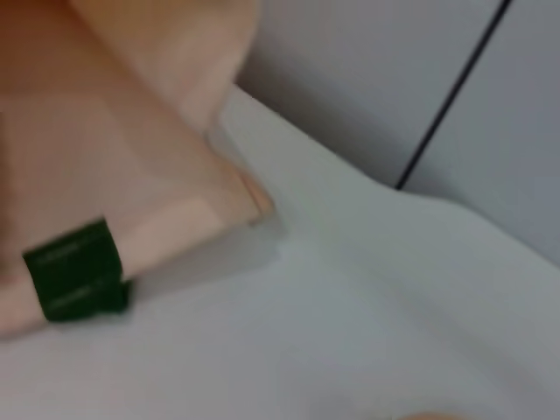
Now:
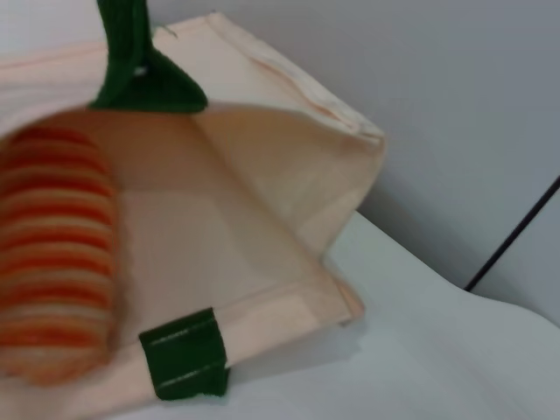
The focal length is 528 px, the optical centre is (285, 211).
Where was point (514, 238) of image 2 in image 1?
[438, 125]
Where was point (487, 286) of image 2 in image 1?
[415, 183]
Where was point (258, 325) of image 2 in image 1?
[162, 237]
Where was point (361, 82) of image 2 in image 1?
out of view
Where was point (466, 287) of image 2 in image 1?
[396, 185]
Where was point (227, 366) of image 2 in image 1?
[123, 279]
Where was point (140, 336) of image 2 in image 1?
[24, 255]
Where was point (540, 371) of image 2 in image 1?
[467, 262]
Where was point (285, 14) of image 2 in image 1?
out of view
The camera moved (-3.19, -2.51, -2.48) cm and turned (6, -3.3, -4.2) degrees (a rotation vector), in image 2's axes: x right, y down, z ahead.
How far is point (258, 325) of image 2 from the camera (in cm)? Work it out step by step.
In image 1: (162, 237)
Lens distortion: small
With the camera's turn undone = (162, 237) rotated by (-6, 3.3, 4.2) degrees = (189, 284)
Shift in x = 189 - 258 = -69 px
Pixels from centre = 189 - 285 = -96 px
Depth = (focal length * move right - pixels from centre * move ahead) / shift = (528 * (-3.19) - (-96) * (-2.48)) / (-69) = (-1684.32 - 238.08) / (-69) = -1922.4 / (-69) = 27.9 cm
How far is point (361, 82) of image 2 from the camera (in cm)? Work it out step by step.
In image 1: out of view, so can't triangulate
Depth ≈ 33.4 cm
